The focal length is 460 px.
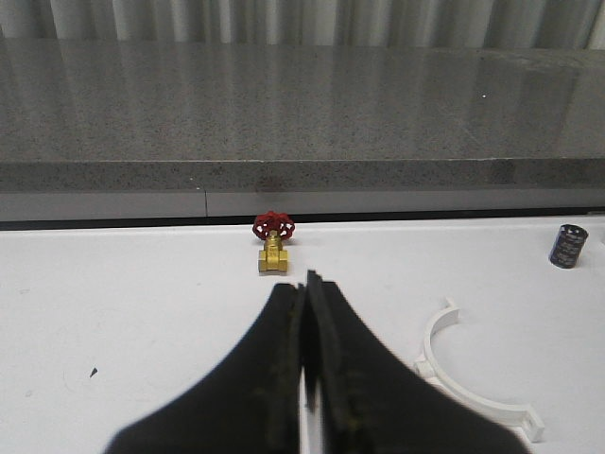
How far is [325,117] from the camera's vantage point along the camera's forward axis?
690 millimetres

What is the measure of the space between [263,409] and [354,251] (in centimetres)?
51.2

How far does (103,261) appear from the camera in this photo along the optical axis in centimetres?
54.3

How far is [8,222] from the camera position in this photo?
0.593 metres

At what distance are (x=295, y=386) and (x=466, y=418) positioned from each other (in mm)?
27

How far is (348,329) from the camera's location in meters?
0.094

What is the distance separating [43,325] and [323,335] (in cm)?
45.7

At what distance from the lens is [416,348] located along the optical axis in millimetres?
446

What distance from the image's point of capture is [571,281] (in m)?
0.532

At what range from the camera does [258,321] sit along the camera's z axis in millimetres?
99

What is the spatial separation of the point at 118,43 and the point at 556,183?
2.965 ft

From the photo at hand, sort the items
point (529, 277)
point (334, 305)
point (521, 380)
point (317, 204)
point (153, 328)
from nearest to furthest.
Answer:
1. point (334, 305)
2. point (521, 380)
3. point (153, 328)
4. point (529, 277)
5. point (317, 204)

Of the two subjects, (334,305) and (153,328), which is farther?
(153,328)

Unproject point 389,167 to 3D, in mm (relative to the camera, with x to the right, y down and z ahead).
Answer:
(108, -48, 581)

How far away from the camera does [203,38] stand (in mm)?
1060

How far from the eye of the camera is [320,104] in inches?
29.03

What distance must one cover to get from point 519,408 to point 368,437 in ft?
1.244

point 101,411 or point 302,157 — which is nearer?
point 101,411

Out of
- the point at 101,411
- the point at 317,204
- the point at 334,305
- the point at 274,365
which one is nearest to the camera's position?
the point at 274,365

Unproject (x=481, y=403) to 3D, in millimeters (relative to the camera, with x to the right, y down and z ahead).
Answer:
(144, 159, 377)

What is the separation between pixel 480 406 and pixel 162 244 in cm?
39.1

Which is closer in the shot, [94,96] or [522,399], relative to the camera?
[522,399]

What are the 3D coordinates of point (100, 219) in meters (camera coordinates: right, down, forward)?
(-0.263, 0.018, 0.605)
